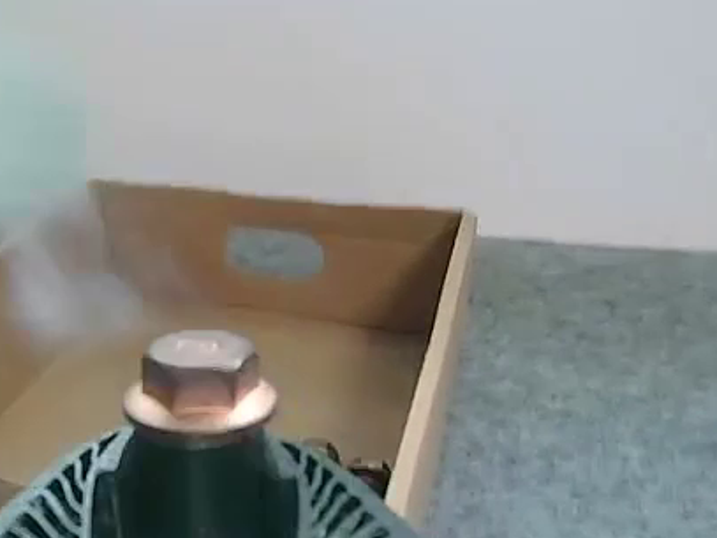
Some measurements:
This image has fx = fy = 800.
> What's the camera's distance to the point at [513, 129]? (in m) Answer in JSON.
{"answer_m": 0.419}
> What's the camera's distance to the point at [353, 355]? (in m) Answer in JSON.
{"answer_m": 0.358}
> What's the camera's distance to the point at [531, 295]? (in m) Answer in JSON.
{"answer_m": 0.403}
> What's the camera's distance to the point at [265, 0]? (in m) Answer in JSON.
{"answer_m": 0.403}
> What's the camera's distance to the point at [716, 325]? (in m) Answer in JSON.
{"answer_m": 0.383}
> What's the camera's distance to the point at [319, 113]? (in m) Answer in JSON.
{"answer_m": 0.429}
